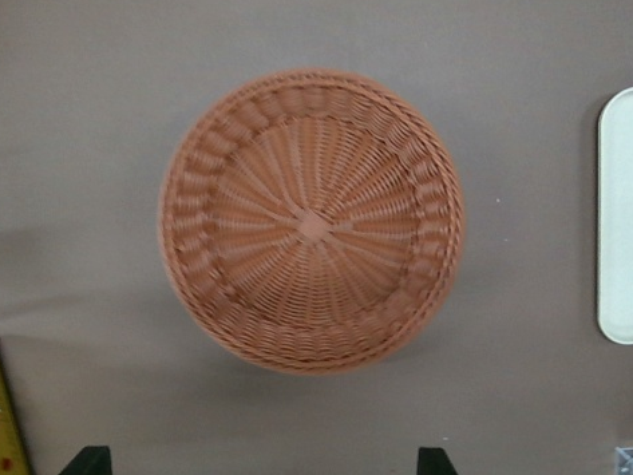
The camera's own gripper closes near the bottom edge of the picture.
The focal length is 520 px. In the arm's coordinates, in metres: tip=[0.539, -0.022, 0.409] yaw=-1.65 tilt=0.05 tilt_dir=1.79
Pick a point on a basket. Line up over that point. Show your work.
Basket: at (311, 232)
Spot straight below the gripper: (310, 271)
Gap right in the picture ≈ 0.002 m
Gap up in the picture ≈ 0.042 m
Picture right, in the arm's axes = (cos(yaw), sin(yaw)) = (cos(-1.65), sin(-1.65)) = (-0.079, -0.997)
Picture up, in the arm's axes = (-sin(yaw), cos(yaw)) = (0.997, -0.079)
Move = gap right · picture right + gap up · picture up = 0.002 · (-0.079, -0.997) + 0.042 · (0.997, -0.079) = (0.042, -0.005) m
New position = tip + move = (0.539, -0.022) + (0.042, -0.005) = (0.581, -0.027) m
Distance to move = √(0.042² + (-0.005)²) = 0.042 m
Lined up to begin with (within 0.02 m)? 0.042 ≥ 0.02, so no
